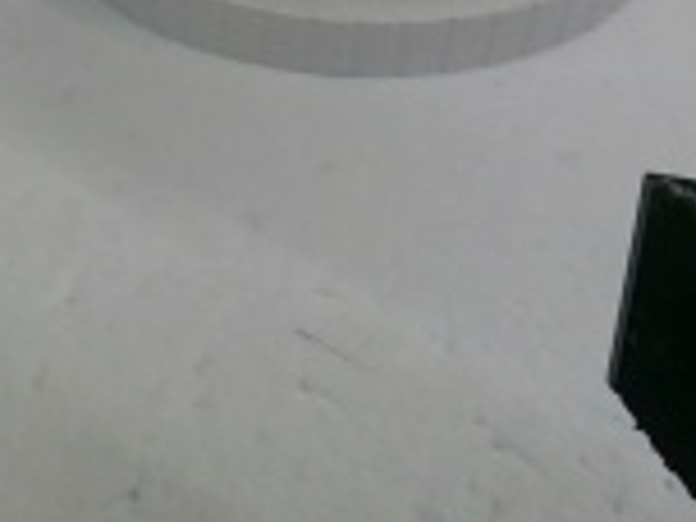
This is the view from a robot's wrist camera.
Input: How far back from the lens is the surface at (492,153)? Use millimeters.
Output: about 216 millimeters
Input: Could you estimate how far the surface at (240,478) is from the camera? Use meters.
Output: about 0.161 meters
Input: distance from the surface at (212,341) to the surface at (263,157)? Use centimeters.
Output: about 4.8 centimeters
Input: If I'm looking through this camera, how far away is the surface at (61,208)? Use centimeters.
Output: about 19.3 centimeters
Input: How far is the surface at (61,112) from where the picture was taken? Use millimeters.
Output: about 211 millimeters
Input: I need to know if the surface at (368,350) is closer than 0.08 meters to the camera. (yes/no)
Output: no
